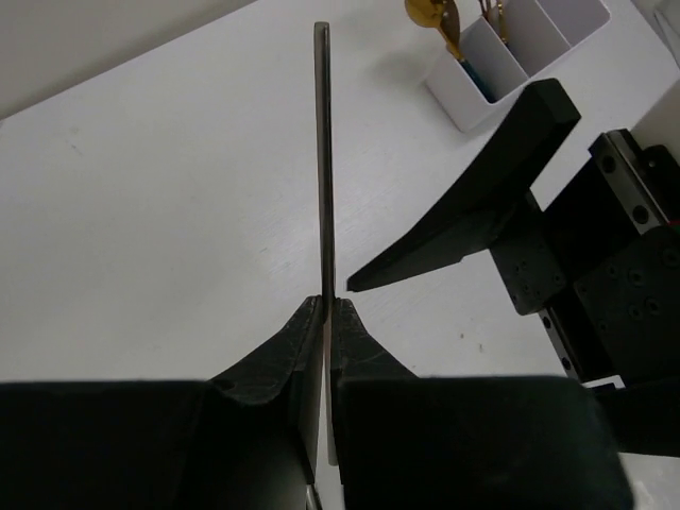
what depth is the spot at 219,109 at
Round it.
Answer: 49 centimeters
what depth is the spot at 312,341 at
Round it.
Answer: 11 centimeters
what depth is the spot at 117,167 at
Round it.
Answer: 45 centimeters
what depth is the spot at 148,307 at
Round it.
Answer: 43 centimeters
what depth is the spot at 73,410 at
Round it.
Answer: 3 centimeters
